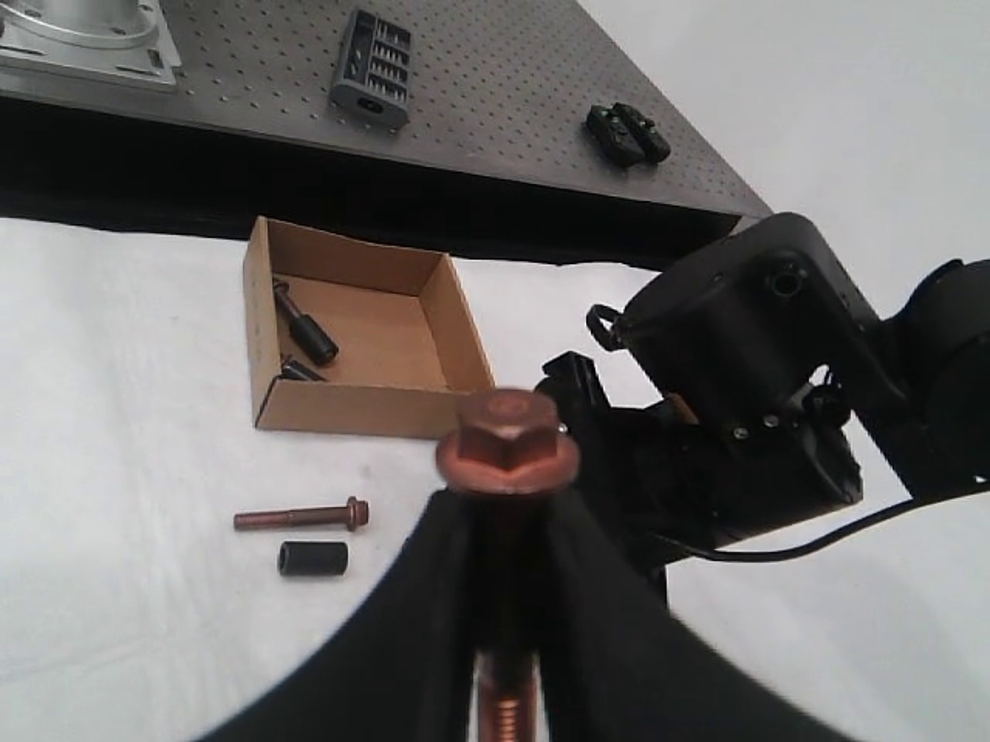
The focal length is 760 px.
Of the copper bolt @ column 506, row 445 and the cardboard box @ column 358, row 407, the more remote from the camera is the cardboard box.
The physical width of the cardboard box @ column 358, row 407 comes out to 156 millimeters.
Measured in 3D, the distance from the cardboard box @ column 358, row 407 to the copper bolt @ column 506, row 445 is 382 millimeters.
